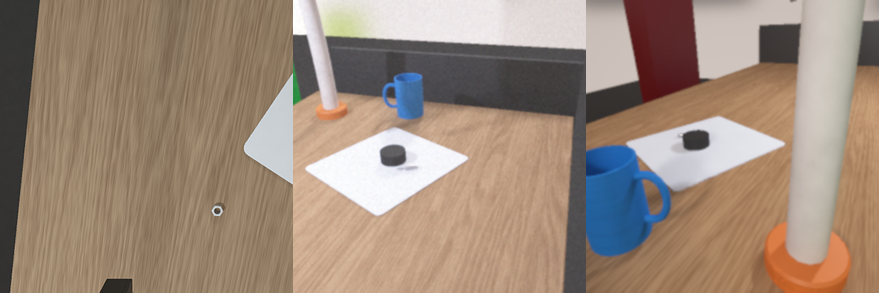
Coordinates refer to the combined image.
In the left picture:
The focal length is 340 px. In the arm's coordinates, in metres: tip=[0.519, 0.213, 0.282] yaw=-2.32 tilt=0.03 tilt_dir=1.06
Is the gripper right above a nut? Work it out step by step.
Nut: pixel (218, 213)
Going straight down, the gripper lands at: (210, 168)
Gap right in the image ≈ 0.010 m
Gap up in the image ≈ -0.056 m
Image right, in the arm's axes = (cos(yaw), sin(yaw)) = (cos(-2.32), sin(-2.32)) = (-0.681, -0.732)
Image up, in the arm's axes = (-sin(yaw), cos(yaw)) = (0.732, -0.681)
Move = gap right × image right + gap up × image up = 0.010 × (-0.681, -0.732) + (-0.056) × (0.732, -0.681) = (-0.048, 0.031) m
Goal = tip + move = (0.519, 0.213) + (-0.048, 0.031) = (0.471, 0.244) m
Distance to move = √((-0.048)² + 0.031²) = 0.057 m
Lined up (within 0.02 m)? 0.057 ≥ 0.02, so no
